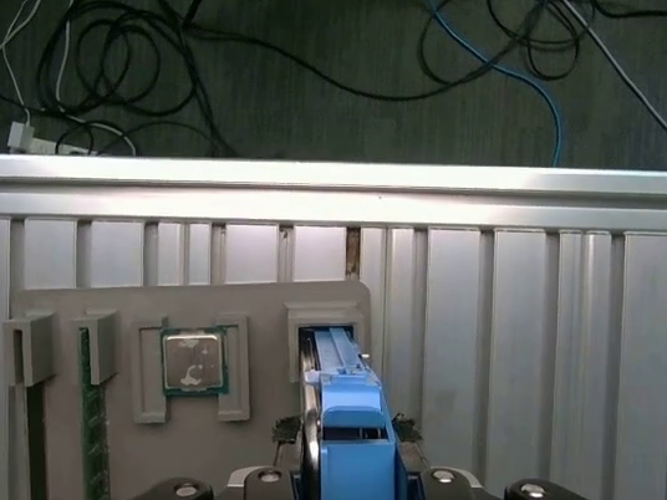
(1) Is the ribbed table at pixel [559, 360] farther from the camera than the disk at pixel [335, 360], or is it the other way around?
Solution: The ribbed table.
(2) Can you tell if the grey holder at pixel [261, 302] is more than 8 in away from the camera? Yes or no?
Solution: Yes.
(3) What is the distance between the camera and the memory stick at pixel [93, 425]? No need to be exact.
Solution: 10 in.
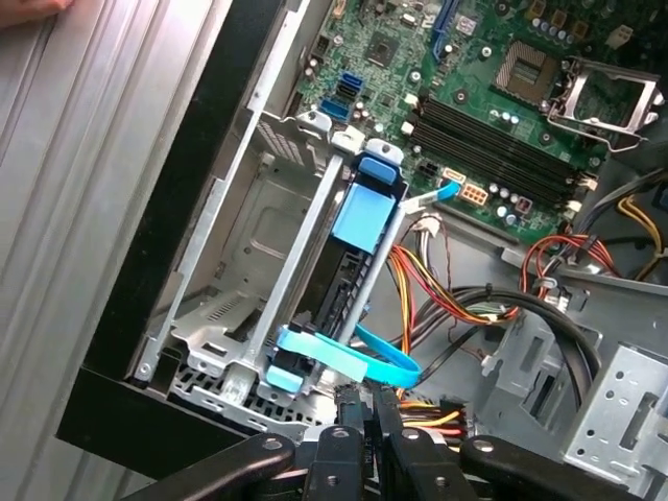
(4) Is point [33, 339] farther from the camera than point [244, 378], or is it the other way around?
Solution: Point [33, 339].
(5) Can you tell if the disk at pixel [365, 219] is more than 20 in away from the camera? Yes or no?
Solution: No.
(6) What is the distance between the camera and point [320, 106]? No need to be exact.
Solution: 13 in.
